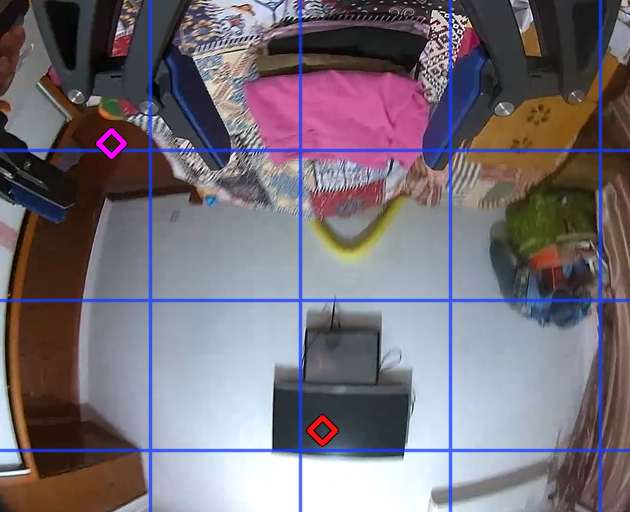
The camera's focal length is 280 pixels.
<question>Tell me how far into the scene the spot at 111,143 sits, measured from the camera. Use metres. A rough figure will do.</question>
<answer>1.4 meters</answer>
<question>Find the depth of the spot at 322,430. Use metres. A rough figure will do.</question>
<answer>1.3 meters</answer>
